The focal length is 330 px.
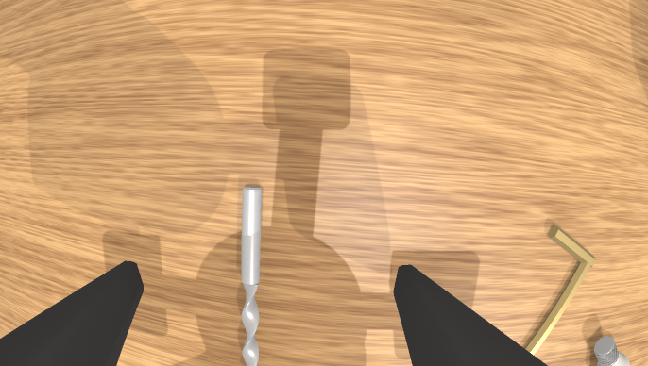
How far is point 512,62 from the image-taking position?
11.4 cm

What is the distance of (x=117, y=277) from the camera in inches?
3.48

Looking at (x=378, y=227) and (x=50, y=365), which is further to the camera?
(x=378, y=227)

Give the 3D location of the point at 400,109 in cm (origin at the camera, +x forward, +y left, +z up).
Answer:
(11.8, -2.8, 2.7)

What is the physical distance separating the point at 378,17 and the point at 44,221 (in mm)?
186

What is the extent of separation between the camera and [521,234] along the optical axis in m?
0.118

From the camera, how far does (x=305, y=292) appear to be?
12.4cm

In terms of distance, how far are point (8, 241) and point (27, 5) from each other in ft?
0.475

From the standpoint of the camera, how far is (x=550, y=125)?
4.52 inches

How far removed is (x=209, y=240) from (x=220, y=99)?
0.181 ft

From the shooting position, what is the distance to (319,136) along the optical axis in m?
0.120

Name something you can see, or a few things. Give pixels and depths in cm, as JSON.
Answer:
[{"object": "hex key", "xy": [569, 289], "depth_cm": 11.4}, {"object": "bulb", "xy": [610, 364], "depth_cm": 10.4}]

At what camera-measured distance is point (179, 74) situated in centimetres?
12.1

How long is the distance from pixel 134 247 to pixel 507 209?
0.510ft

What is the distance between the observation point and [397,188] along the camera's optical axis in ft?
0.392

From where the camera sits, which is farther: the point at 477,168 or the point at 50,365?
the point at 477,168

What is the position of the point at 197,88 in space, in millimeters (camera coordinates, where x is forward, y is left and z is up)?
(121, 49, 37)
